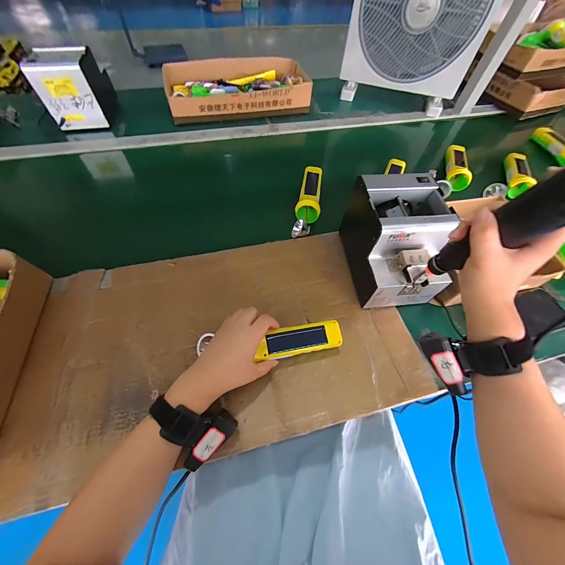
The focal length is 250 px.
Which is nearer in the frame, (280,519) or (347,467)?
(280,519)

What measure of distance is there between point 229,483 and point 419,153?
1.127 meters

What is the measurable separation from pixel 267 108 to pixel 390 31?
1.326ft

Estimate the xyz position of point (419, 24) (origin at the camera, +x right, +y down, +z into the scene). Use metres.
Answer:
(0.366, -0.692, 0.681)

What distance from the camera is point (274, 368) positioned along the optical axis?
39.2 cm

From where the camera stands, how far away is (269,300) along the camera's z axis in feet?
1.477

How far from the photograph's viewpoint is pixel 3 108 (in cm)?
71.7

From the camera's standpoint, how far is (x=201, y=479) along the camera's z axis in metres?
0.404

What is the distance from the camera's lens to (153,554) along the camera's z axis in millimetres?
387

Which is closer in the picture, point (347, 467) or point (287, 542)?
point (287, 542)

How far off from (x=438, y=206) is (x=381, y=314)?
0.200 m

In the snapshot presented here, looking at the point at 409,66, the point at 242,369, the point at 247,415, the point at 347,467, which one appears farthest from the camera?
the point at 409,66

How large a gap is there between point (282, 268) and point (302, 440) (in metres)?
0.322

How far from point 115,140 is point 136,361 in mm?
660

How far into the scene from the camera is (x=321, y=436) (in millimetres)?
469

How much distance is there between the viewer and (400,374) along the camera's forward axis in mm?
398

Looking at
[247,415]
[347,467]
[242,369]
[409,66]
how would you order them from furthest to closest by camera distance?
[409,66]
[347,467]
[247,415]
[242,369]

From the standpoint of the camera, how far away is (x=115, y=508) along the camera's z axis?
0.887 feet

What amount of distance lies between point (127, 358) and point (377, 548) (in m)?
0.440

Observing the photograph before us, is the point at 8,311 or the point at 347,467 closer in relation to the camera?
the point at 8,311

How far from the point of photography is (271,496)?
39.1 cm

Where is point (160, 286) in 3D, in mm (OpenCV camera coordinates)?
(-214, 7, 446)

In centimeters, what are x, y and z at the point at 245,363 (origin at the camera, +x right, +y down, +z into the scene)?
(-4.8, 10.4, 32.5)
